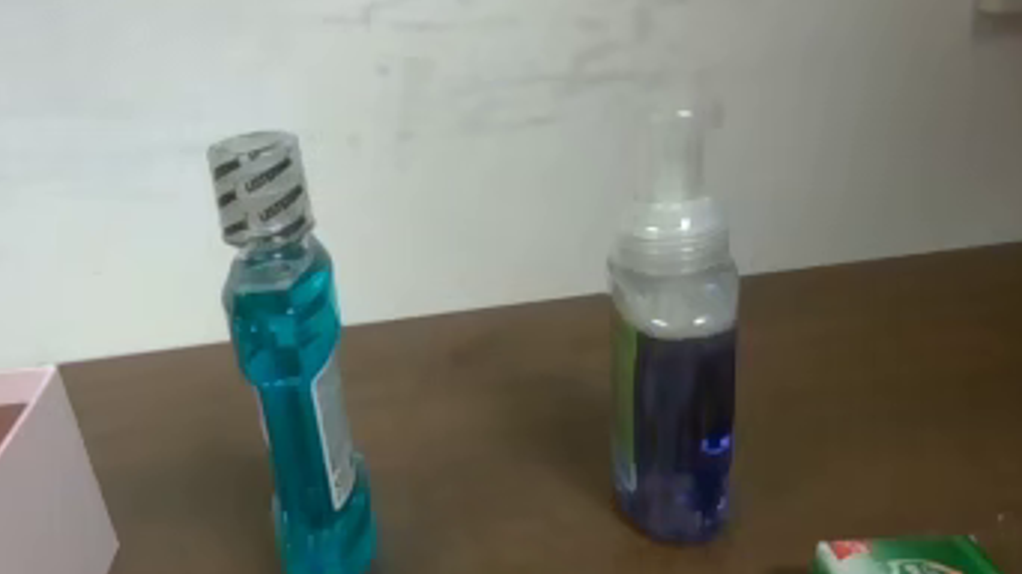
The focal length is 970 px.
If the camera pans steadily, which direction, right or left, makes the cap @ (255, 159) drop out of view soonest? right
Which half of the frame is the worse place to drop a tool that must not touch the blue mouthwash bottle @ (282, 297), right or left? left
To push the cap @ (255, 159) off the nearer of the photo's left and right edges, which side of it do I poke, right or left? right
